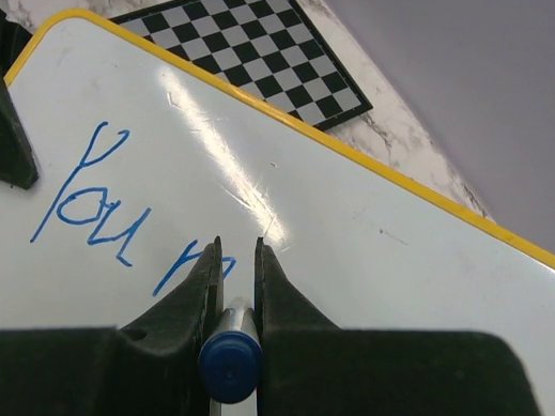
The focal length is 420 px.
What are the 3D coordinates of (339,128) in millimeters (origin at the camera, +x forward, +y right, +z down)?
(683, 100, -128)

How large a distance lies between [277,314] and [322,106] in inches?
24.17

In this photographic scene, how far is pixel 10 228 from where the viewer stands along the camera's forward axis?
22.8 centimetres

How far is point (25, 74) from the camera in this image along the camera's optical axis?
0.805 feet

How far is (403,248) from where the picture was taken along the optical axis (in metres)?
0.208

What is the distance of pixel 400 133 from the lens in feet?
2.323

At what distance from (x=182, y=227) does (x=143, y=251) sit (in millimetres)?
24

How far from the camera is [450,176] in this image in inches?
27.48

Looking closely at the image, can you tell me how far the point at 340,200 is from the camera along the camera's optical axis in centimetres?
21.7

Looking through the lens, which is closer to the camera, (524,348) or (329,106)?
(524,348)

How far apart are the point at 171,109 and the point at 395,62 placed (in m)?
0.579

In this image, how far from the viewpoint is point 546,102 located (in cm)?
54.3

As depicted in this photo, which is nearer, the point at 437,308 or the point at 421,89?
the point at 437,308

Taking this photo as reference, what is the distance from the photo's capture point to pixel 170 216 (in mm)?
223

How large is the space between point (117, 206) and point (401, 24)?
60.4 centimetres

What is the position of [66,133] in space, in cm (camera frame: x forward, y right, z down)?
(23.7, -12.3, -4.4)

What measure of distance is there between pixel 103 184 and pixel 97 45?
3.46 inches

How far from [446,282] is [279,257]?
0.080 m

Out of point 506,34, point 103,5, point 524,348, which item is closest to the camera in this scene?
point 524,348

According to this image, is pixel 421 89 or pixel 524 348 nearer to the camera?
pixel 524 348

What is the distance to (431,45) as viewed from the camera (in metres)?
0.644

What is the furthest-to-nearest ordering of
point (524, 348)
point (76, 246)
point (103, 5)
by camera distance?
point (103, 5) > point (76, 246) > point (524, 348)

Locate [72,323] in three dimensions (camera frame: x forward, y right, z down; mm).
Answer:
(215, -107, 60)
